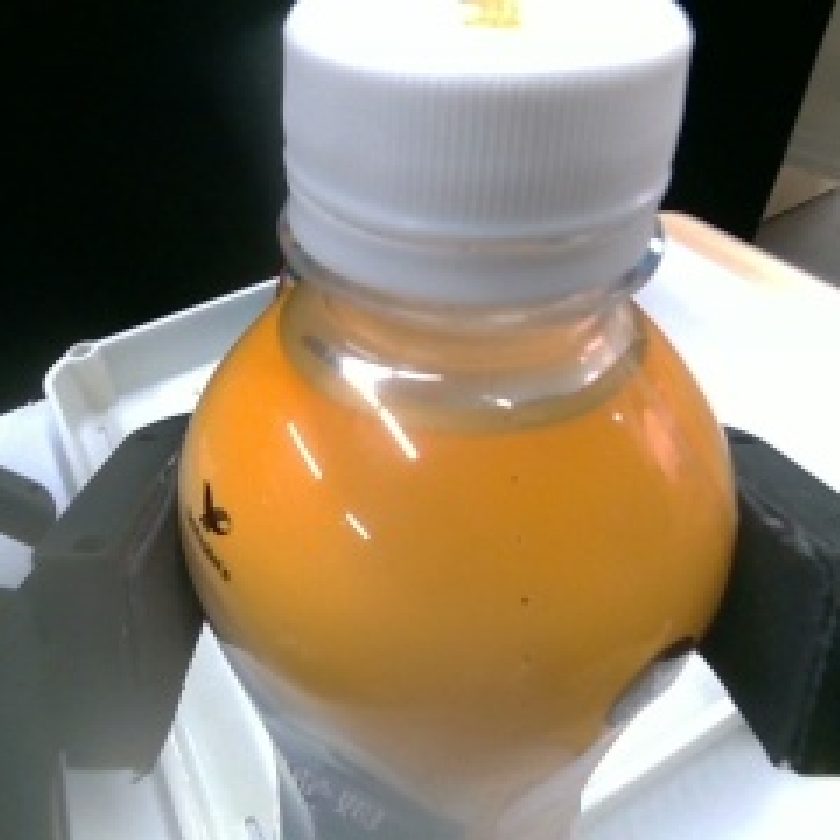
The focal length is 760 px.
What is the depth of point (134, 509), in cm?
8.1
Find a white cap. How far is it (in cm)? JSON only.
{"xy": [484, 106], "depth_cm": 5.2}
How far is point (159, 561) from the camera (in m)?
0.08
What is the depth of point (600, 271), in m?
0.06
